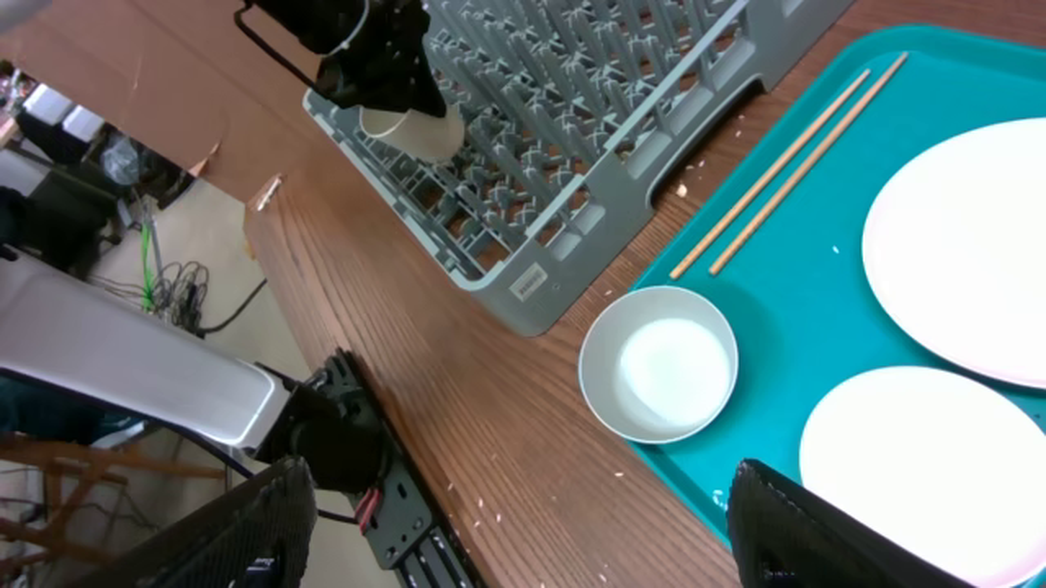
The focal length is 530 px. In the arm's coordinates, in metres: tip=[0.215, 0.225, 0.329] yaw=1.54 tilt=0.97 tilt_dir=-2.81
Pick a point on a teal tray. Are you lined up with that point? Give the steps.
Teal tray: pixel (819, 335)
Going straight down, the gripper lands at: (745, 533)
Error right in the picture ≈ 0.074 m
Error up in the picture ≈ 0.132 m
Picture right, in the arm's axes = (cos(yaw), sin(yaw)) = (cos(1.54), sin(1.54)) = (0.031, 1.000)
Picture up, in the arm's axes = (-sin(yaw), cos(yaw)) = (-1.000, 0.031)
Move = error right × picture right + error up × picture up = 0.074 × (0.031, 1.000) + 0.132 × (-1.000, 0.031) = (-0.130, 0.078) m
New position = tip + move = (0.215, 0.225) + (-0.130, 0.078) = (0.085, 0.303) m
Distance to move = √((-0.130)² + 0.078²) = 0.152 m
Lined up (within 0.02 m)? 0.152 ≥ 0.02, so no
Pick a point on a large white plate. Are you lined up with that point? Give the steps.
Large white plate: pixel (956, 218)
Going straight down, the gripper lands at: (745, 533)
Error right in the picture ≈ 0.175 m
Error up in the picture ≈ 0.200 m
Picture right, in the arm's axes = (cos(yaw), sin(yaw)) = (cos(1.54), sin(1.54)) = (0.031, 1.000)
Picture up, in the arm's axes = (-sin(yaw), cos(yaw)) = (-1.000, 0.031)
Move = error right × picture right + error up × picture up = 0.175 × (0.031, 1.000) + 0.200 × (-1.000, 0.031) = (-0.195, 0.181) m
New position = tip + move = (0.215, 0.225) + (-0.195, 0.181) = (0.020, 0.406) m
Distance to move = √((-0.195)² + 0.181²) = 0.266 m
Lined up (within 0.02 m)? 0.266 ≥ 0.02, so no
